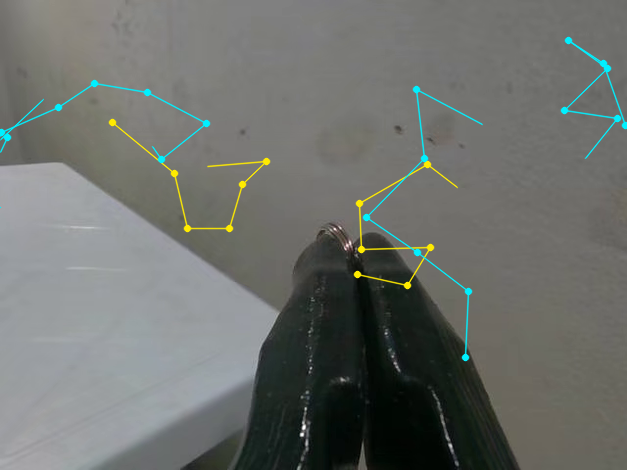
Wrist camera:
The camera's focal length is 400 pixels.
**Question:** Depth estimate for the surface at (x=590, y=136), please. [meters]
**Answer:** 0.310 meters

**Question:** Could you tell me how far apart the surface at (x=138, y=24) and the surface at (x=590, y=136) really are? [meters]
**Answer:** 0.805 meters

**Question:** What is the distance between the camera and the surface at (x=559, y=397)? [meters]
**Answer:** 0.368 meters

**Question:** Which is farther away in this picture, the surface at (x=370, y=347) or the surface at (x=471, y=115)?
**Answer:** the surface at (x=471, y=115)

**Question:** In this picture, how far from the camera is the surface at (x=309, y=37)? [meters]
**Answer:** 0.477 meters

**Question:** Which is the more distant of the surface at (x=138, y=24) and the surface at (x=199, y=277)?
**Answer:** the surface at (x=138, y=24)

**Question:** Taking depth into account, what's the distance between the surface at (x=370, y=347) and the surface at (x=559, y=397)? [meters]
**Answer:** 0.399 meters

